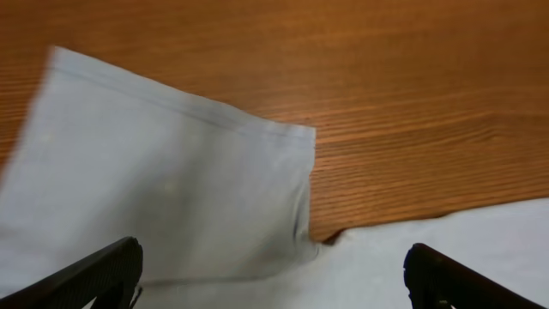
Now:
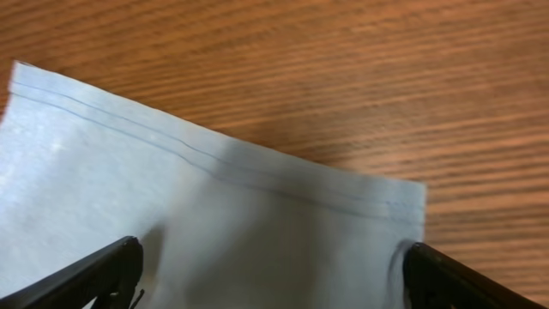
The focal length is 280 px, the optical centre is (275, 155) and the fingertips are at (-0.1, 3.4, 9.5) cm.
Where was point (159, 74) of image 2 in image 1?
[164, 64]
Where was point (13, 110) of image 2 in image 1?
[54, 81]
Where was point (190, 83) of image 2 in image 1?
[185, 71]
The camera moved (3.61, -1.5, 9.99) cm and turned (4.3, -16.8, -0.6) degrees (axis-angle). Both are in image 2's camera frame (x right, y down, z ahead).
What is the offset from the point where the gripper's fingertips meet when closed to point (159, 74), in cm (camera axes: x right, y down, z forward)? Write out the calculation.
Same point in image 1: (164, 64)
Lens distortion: small
Corrected for the turn = (164, 64) rotated by (-4.3, 16.8, 0.6) degrees = (253, 91)
Shift in x = 253 - 159 = 94 px
Pixels from centre = 253 - 275 = -22 px
Depth = (focal length * move right - pixels from centre * move ahead) / shift = (280 * 3.61 - (-22) * 9.99) / 94 = (1010.8 - (-219.78)) / 94 = 1230.58 / 94 = 13.1 cm
Right of the camera = (x - centre x) * depth / focal length = (159 - 275) * 13.1 / 280 = -5.4 cm
Down from the camera = (y - centre y) * depth / focal length = (74 - 155) * 13.1 / 280 = -3.8 cm
Offset = (right, down, depth) - fingertips = (-5.4, -3.8, 13.1) - (-0.1, 3.4, 9.5) = (-5.3, -7.2, 3.6) cm
Between the fingers? no
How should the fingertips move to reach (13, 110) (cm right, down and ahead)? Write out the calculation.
Same point in image 1: (54, 81)
Lens distortion: small
Corrected for the turn = (54, 81) rotated by (-4.3, 16.8, 0.6) degrees = (167, 111)
Shift in x = 167 - 13 = 154 px
Pixels from centre = 167 - 275 = -108 px
Depth = (focal length * move right - pixels from centre * move ahead) / shift = (280 * 3.61 - (-108) * 9.99) / 154 = (1010.8 - (-1078.92)) / 154 = 2089.72 / 154 = 13.6 cm
Right of the camera ≈ -12.9 cm
Down from the camera ≈ -2.2 cm
Offset = (right, down, depth) - fingertips = (-12.9, -2.2, 13.6) - (-0.1, 3.4, 9.5) = (-12.8, -5.6, 4.1) cm
Between the fingers? no
